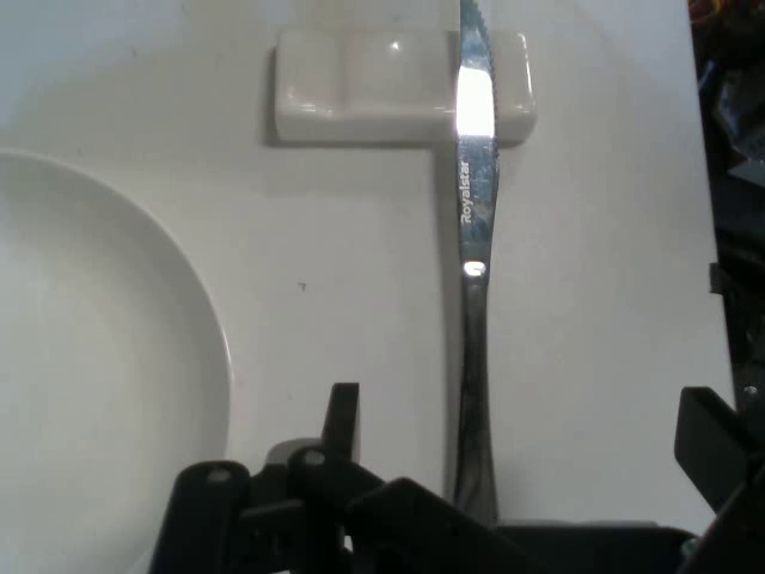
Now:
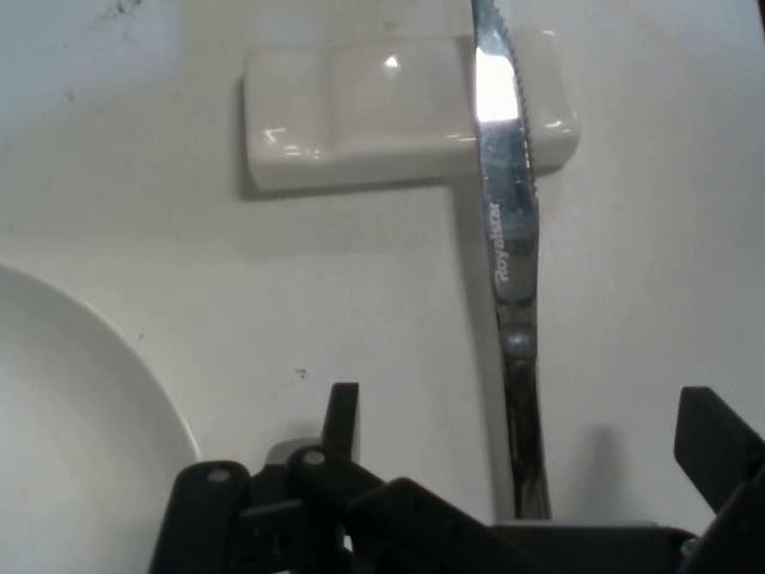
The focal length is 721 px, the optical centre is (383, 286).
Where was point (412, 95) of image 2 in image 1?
[408, 73]
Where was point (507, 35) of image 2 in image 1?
[486, 33]
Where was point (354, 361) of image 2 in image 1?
[345, 280]
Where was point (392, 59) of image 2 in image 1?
[395, 44]
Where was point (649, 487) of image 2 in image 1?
[566, 395]
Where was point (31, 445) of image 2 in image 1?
[88, 319]
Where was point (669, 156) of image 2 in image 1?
[607, 142]
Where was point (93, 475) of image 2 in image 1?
[136, 345]
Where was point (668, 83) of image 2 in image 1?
[612, 85]
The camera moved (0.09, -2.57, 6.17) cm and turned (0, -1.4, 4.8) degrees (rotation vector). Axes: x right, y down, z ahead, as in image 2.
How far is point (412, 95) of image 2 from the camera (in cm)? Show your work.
Same point in image 1: (408, 73)
Lens distortion: small
With the camera's turn undone = (408, 73) rotated by (0, 1.4, -4.8) degrees = (408, 71)
Shift in y = 71 - 95 = -24 px
Pixels from centre = 71 - 286 = -215 px
Depth = (focal length × move down - pixels from centre × move ahead) / shift = (721 × (-2.57) - (-215) × 6.17) / (-24) = (-1852.97 - (-1326.55)) / (-24) = -526.42 / (-24) = 21.9 cm
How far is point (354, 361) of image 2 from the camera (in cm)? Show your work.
Same point in image 1: (345, 280)
Lens distortion: small
With the camera's turn undone = (345, 280) rotated by (0, 1.4, -4.8) degrees = (362, 282)
Shift in y = 282 - 361 = -79 px
Pixels from centre = 282 - 286 = -4 px
Depth = (focal length × move down - pixels from centre × move ahead) / shift = (721 × (-2.57) - (-4) × 6.17) / (-79) = (-1852.97 - (-24.68)) / (-79) = -1828.29 / (-79) = 23.1 cm
